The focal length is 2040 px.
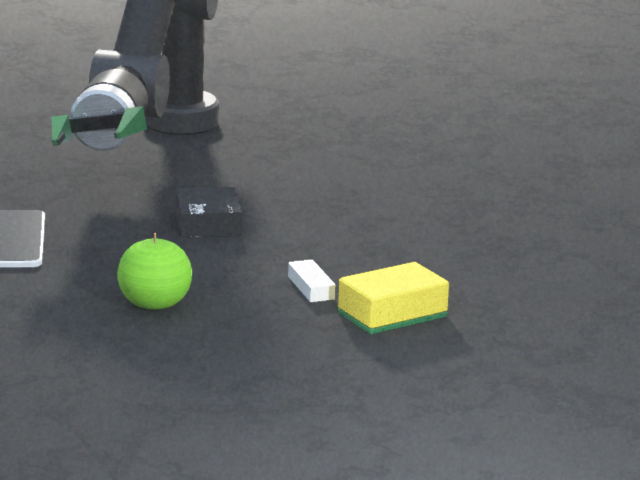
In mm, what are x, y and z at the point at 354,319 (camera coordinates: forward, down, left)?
(2106, 82, -36)

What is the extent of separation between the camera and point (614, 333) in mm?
2109

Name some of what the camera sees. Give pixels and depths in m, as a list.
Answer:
- sponge [393,297]: 2.084 m

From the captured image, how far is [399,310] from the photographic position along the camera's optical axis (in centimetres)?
209.4

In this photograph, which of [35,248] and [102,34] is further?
[102,34]

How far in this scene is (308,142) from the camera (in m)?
2.64

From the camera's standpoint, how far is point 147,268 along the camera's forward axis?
2.08 metres

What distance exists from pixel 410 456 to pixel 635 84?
3.979ft

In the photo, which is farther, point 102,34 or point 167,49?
point 102,34

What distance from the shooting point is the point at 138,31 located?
2.45 meters

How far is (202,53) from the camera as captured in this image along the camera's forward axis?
2643 mm

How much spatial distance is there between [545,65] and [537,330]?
95.4cm

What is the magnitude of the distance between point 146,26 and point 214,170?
20.2 cm

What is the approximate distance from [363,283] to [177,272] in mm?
192

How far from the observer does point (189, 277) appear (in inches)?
83.19

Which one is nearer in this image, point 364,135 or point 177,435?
point 177,435

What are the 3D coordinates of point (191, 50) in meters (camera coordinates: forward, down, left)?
(2.624, -0.244, 0.165)

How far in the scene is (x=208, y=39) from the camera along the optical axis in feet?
10.03
